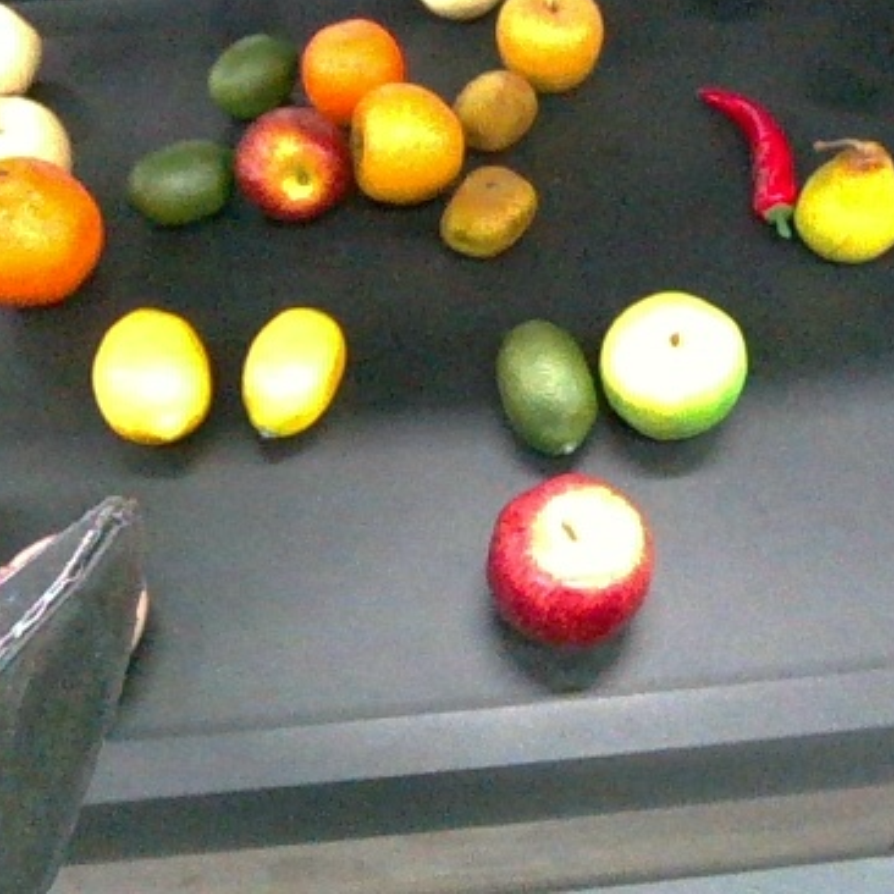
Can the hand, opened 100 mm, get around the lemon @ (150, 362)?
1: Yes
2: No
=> 1
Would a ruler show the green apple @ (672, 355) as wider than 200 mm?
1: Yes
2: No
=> 2
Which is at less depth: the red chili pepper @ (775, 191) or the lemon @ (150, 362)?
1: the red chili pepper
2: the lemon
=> 2
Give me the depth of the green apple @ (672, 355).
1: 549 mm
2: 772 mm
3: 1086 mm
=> 1
